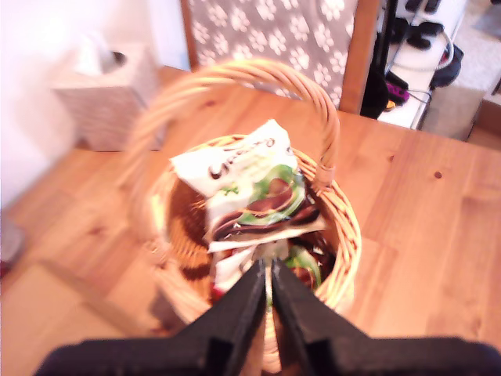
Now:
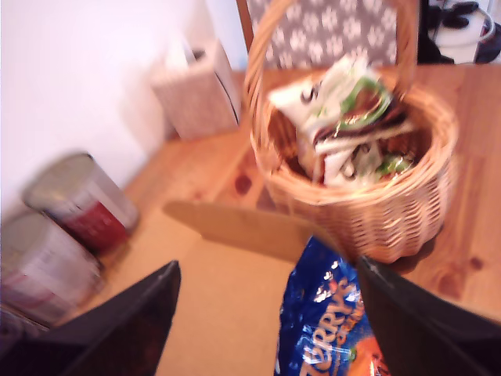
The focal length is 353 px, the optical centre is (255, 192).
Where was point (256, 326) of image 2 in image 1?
out of view
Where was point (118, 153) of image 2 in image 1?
[8, 161]
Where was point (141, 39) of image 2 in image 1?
[49, 28]
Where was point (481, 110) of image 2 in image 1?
[408, 187]
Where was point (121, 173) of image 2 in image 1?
[12, 183]
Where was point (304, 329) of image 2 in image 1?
out of view
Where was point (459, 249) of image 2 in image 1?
hidden
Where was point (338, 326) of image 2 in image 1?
out of view
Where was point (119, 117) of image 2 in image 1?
[12, 120]
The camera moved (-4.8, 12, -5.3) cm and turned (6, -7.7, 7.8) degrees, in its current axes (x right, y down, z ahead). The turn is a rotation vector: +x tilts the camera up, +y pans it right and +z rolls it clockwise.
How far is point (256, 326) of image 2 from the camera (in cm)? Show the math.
Same point in image 1: out of view, so can't triangulate
Depth by eye ≈ 35.9 cm
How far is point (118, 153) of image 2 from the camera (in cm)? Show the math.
Same point in image 1: (8, 161)
Lens distortion: small
With the camera's turn undone = (8, 161) rotated by (-6, 7.7, -7.8) degrees = (73, 227)
Disparity in y = 227 - 153 = 74 px
Pixels from centre = 227 - 192 = 35 px
Depth = (focal length * move down - pixels from centre * move ahead) / disparity = (353 * 12 - 35 * (-5.3)) / 74 = (4236 - (-185.5)) / 74 = 4421.5 / 74 = 59.8 cm
